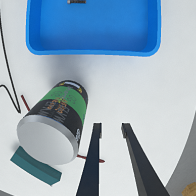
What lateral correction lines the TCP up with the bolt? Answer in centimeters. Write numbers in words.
left by five centimetres
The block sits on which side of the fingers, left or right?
left
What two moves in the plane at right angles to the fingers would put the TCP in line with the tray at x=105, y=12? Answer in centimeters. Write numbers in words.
left by zero centimetres, up by fourteen centimetres
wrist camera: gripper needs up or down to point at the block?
down
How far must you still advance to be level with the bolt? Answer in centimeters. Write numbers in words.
eight centimetres
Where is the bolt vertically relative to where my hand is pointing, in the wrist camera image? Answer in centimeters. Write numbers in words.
up by fifteen centimetres
